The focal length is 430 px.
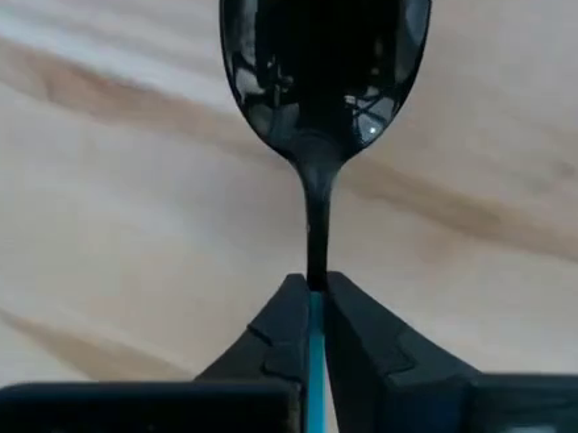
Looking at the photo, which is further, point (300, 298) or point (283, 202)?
point (283, 202)

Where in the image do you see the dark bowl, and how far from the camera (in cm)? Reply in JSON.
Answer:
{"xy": [327, 46], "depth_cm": 8.7}

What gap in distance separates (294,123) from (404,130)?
0.145 feet

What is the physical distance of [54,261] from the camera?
0.16m

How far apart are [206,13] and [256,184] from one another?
0.173 ft

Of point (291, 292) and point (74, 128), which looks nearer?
point (291, 292)

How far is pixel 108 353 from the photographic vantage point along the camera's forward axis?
16.5cm

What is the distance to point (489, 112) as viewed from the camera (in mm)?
118

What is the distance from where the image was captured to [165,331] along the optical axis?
15.6 centimetres

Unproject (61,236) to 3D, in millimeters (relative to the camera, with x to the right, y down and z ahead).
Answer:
(-84, 7, 154)

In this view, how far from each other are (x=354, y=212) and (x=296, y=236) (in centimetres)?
2.0

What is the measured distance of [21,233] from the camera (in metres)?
0.16

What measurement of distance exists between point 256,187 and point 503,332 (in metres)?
0.09

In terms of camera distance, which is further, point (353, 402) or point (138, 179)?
point (138, 179)

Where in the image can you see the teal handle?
(312, 325)

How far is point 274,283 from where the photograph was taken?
0.14 meters

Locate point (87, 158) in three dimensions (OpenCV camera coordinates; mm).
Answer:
(-69, -20, 144)

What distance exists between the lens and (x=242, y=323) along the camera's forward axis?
0.15m

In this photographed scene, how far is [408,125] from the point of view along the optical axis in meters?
0.12
